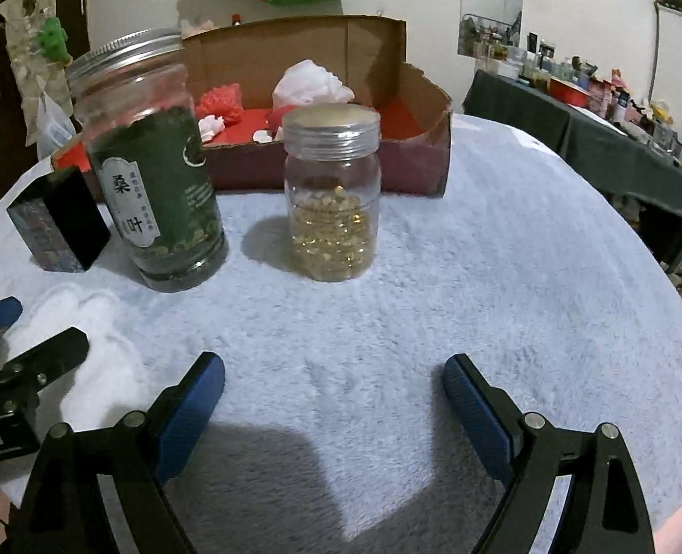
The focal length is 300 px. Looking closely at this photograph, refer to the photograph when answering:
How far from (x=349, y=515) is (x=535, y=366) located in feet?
0.33

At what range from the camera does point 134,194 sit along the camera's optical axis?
0.10m

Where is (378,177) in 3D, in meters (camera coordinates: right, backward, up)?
(0.016, -0.123, 0.042)

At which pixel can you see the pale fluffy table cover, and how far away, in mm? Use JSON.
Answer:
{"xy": [481, 280], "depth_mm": 149}

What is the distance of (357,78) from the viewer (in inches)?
13.84

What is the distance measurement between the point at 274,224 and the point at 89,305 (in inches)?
5.06

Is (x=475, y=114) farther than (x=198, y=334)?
Yes

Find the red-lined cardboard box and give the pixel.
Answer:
(412, 110)

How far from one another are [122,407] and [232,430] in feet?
0.18

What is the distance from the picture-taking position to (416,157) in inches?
7.03

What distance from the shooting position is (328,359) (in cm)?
11.8

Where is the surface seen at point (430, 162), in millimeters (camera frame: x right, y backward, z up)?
(59, -182, 75)

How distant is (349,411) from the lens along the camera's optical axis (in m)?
0.10

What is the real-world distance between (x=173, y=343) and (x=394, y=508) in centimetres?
11.4

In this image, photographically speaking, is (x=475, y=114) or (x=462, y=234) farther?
(x=475, y=114)

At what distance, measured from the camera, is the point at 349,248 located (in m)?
0.14

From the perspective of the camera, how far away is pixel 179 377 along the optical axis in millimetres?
109

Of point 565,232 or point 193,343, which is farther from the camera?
point 565,232

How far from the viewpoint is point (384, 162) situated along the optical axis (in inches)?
7.23
